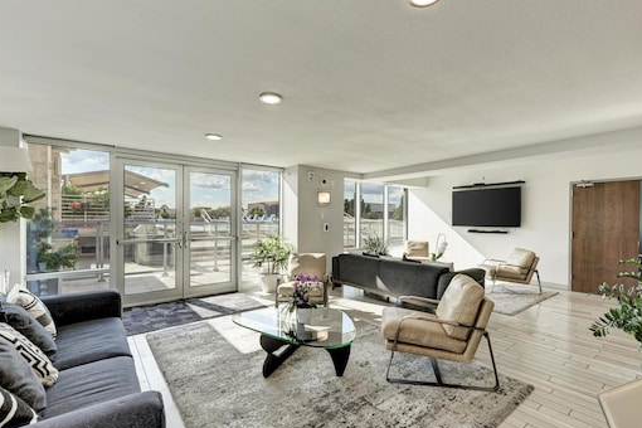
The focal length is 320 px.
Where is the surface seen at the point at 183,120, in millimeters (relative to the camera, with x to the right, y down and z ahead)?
(-1399, -955, 3297)

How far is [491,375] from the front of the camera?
105 inches

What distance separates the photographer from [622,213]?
16.7 feet

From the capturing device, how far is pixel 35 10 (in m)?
1.56

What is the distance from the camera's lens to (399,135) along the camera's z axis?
3.76 metres

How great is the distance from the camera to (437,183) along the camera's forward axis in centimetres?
768

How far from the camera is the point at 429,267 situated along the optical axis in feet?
14.2

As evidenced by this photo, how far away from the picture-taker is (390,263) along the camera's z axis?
4796mm

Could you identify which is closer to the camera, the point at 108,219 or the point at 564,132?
the point at 564,132

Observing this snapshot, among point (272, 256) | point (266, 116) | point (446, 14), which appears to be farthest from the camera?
point (272, 256)

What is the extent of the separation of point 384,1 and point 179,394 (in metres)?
2.94

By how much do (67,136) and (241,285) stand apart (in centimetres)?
335

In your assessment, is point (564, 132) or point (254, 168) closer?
point (564, 132)

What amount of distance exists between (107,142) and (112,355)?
3.25 metres

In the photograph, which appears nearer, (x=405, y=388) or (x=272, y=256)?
(x=405, y=388)

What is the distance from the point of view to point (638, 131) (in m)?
3.29

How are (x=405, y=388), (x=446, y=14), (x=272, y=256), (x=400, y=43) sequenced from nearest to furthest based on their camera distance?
(x=446, y=14) < (x=400, y=43) < (x=405, y=388) < (x=272, y=256)

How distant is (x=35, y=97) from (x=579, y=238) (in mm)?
7691

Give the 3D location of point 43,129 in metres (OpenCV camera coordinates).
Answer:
(-3.14, -0.96, 3.73)

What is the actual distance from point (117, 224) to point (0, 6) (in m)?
3.70

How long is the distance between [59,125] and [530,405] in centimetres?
517

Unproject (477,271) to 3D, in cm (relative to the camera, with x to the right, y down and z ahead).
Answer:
(218, 80, 428)

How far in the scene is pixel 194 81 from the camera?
2.34 meters
